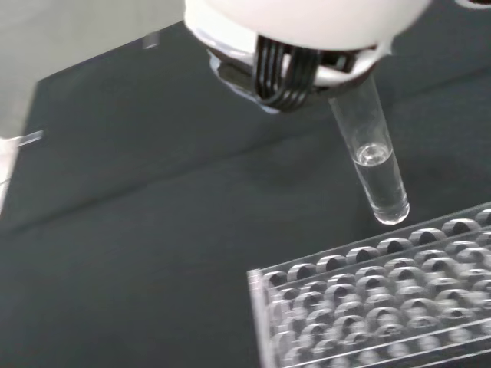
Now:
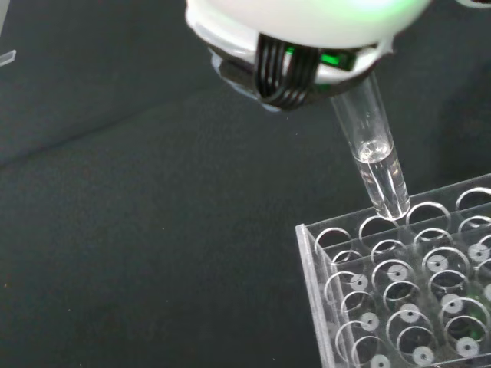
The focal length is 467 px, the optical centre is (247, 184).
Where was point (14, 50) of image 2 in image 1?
[41, 130]
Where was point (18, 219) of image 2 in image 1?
[45, 268]
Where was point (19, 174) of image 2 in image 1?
[46, 231]
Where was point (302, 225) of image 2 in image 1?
[256, 270]
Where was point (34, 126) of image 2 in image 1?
[59, 193]
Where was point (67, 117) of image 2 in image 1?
[87, 187]
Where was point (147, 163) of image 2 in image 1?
[150, 225]
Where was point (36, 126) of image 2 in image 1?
[61, 193]
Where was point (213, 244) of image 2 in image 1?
[198, 287]
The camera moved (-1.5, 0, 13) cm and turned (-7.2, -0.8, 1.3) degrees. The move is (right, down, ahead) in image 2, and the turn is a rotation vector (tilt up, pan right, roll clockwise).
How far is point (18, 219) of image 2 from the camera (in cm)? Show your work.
Match in image 1: (45, 268)
Lens distortion: small
Corrected for the turn = (45, 268) rotated by (7.2, 0.8, -1.3) degrees = (57, 213)
Shift in x = 57 - 18 = 39 px
Pixels from centre = 57 - 247 = -190 px
Depth = (focal length · move right - pixels from centre · move ahead) / shift = (467 · (-1.5) - (-190) · 13) / 39 = (-700.5 - (-2470)) / 39 = 1769.5 / 39 = 45.4 cm
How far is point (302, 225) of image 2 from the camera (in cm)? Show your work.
Match in image 1: (256, 270)
Lens distortion: small
Corrected for the turn = (256, 270) rotated by (7.2, 0.8, -1.3) degrees = (264, 210)
Shift in x = 264 - 302 = -38 px
Pixels from centre = 264 - 247 = 17 px
Depth = (focal length · move right - pixels from centre · move ahead) / shift = (467 · (-1.5) - 17 · 13) / (-38) = (-700.5 - 221) / (-38) = -921.5 / (-38) = 24.2 cm
